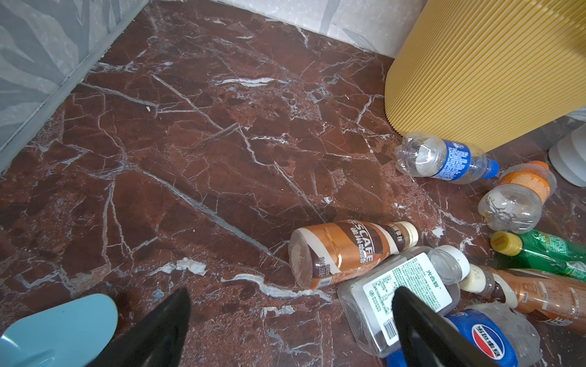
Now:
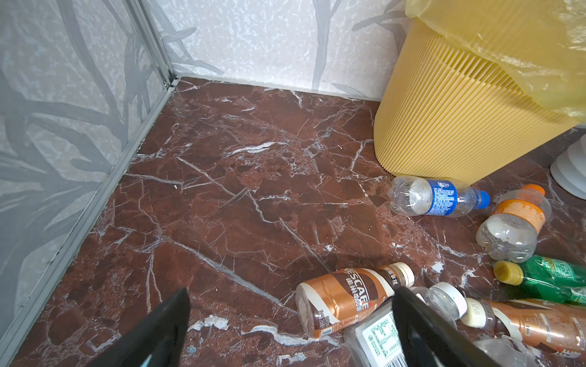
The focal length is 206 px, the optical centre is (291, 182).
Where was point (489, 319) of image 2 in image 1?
[488, 285]
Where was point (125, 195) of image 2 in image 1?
[79, 108]
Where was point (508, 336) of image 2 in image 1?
[502, 302]
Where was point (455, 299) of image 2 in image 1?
[460, 261]
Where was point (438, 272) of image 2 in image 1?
[438, 236]
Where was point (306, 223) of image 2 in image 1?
[304, 171]
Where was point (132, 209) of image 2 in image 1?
[89, 125]
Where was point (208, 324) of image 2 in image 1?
[181, 267]
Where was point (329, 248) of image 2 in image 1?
[327, 200]
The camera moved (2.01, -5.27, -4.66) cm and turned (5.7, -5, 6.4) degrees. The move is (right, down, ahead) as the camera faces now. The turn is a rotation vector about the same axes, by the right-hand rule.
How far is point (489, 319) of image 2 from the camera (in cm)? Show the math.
Match in image 1: (488, 285)
Lens distortion: small, but non-square pixels can throw off triangulation
Depth: about 26.4 cm
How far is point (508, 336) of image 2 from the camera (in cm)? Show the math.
Match in image 1: (502, 302)
Lens distortion: small, but non-square pixels can throw off triangulation
Depth: about 26.8 cm
